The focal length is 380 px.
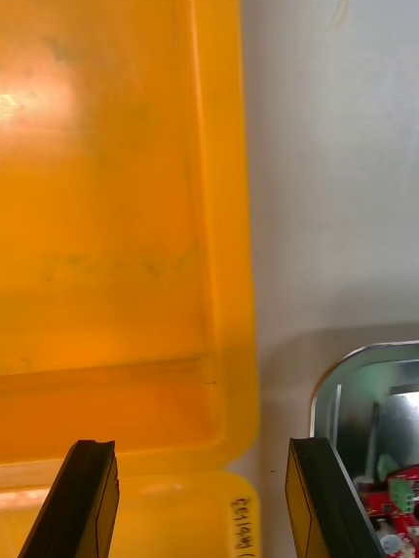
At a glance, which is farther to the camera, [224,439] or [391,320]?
[391,320]

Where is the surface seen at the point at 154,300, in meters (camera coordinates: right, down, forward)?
(-0.031, 0.012, 0.219)

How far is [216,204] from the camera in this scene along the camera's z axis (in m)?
0.136

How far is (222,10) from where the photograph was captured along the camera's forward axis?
114mm

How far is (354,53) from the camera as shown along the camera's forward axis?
181mm

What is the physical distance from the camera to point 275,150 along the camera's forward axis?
0.195 metres

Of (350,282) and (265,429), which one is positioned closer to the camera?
(350,282)

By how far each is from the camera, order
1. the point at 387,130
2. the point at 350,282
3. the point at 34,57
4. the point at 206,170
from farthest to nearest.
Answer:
the point at 350,282 → the point at 387,130 → the point at 34,57 → the point at 206,170

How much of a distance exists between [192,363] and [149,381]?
0.092ft

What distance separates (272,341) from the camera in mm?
236

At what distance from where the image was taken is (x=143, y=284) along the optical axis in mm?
215

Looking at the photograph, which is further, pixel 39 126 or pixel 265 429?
pixel 265 429

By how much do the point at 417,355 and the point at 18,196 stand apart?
227 mm

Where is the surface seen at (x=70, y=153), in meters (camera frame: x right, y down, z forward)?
(-0.069, -0.062, 0.188)

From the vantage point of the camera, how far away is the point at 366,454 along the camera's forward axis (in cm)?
27.1

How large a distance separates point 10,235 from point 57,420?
0.099m

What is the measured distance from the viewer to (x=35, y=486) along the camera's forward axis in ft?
0.580

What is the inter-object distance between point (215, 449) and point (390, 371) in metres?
0.136

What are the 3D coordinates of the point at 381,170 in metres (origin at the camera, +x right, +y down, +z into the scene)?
(0.092, -0.058, 0.202)

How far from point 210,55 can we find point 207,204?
47 mm

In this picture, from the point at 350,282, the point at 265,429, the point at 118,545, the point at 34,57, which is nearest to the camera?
the point at 34,57

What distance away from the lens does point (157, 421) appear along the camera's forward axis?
0.190m

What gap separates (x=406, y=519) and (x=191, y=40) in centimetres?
33.6
